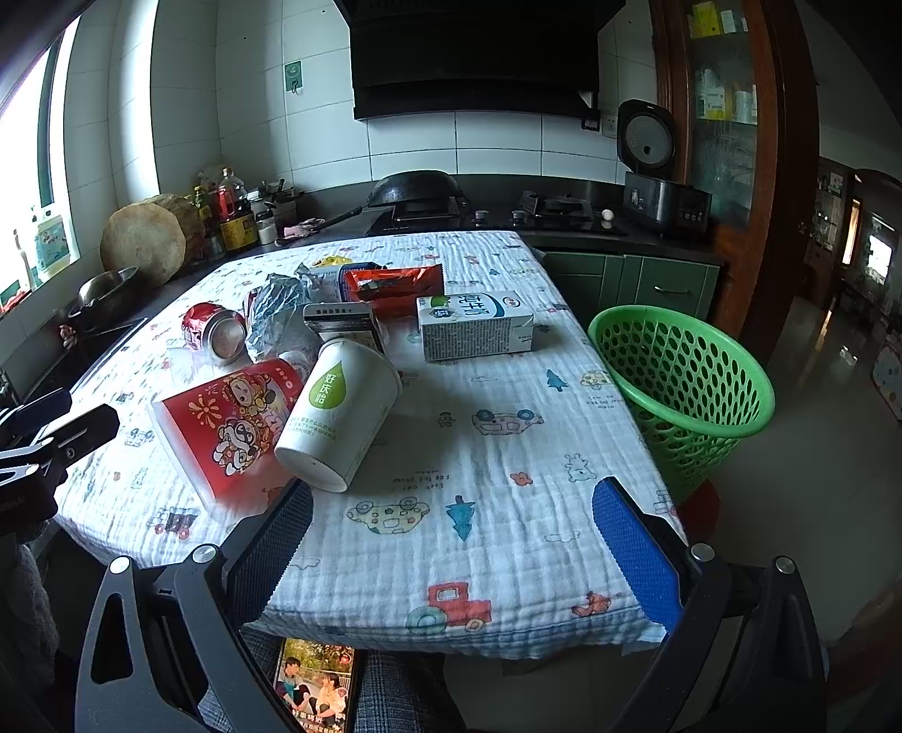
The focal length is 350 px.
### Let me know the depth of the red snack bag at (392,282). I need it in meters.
0.34 meters

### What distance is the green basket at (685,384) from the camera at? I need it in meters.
0.47 meters

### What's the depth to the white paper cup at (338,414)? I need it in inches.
8 inches

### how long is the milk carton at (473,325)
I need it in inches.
4 inches

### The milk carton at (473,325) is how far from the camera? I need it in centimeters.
32 centimeters

